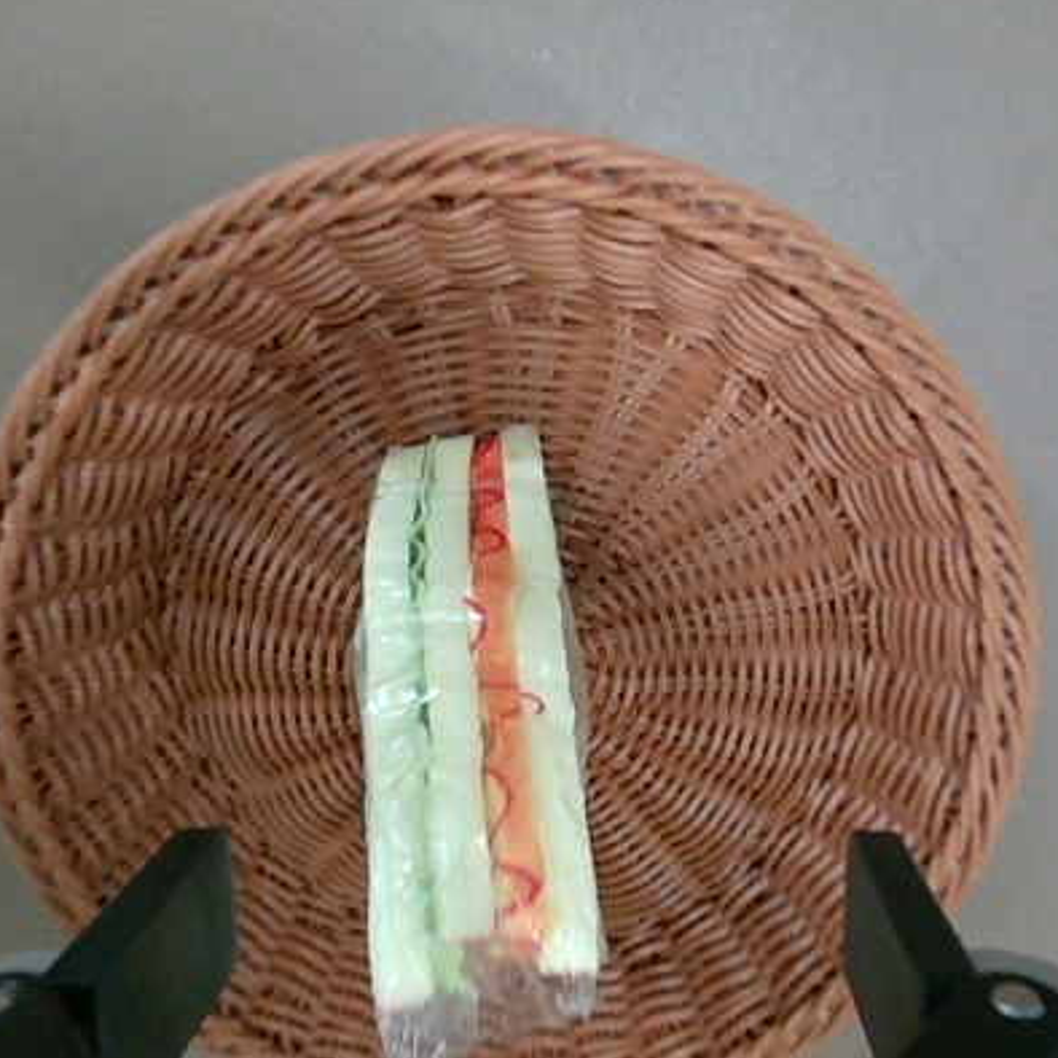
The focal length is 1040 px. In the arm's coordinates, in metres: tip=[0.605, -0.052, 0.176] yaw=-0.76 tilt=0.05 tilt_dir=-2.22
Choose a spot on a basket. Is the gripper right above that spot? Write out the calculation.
Basket: at (833, 554)
Spot straight below the gripper: (572, 633)
Error right in the picture ~ 0.078 m
Error up in the picture ~ 0.004 m
Picture right, in the arm's axes = (cos(yaw), sin(yaw)) = (cos(-0.76), sin(-0.76)) = (0.725, -0.689)
Picture up, in the arm's axes = (-sin(yaw), cos(yaw)) = (0.689, 0.725)
Move = error right * picture right + error up * picture up = 0.078 * (0.725, -0.689) + 0.004 * (0.689, 0.725) = (0.059, -0.051) m
Target = tip + move = (0.605, -0.052) + (0.059, -0.051) = (0.664, -0.103) m
Distance to move = sqrt(0.059**2 + (-0.051)**2) = 0.078 m
Lined up (within 0.02 m)? 0.078 >= 0.02, so no
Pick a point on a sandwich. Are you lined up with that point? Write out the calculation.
Sandwich: at (473, 742)
Spot straight below the gripper: (572, 633)
Error right in the picture ~ -0.023 m
Error up in the picture ~ -0.016 m
Picture right, in the arm's axes = (cos(yaw), sin(yaw)) = (cos(-0.76), sin(-0.76)) = (0.725, -0.689)
Picture up, in the arm's axes = (-sin(yaw), cos(yaw)) = (0.689, 0.725)
Move = error right * picture right + error up * picture up = -0.023 * (0.725, -0.689) + (-0.016) * (0.689, 0.725) = (-0.028, 0.004) m
Target = tip + move = (0.605, -0.052) + (-0.028, 0.004) = (0.577, -0.048) m
Distance to move = sqrt((-0.028)**2 + 0.004**2) = 0.028 m
Lined up (within 0.02 m)? 0.028 >= 0.02, so no
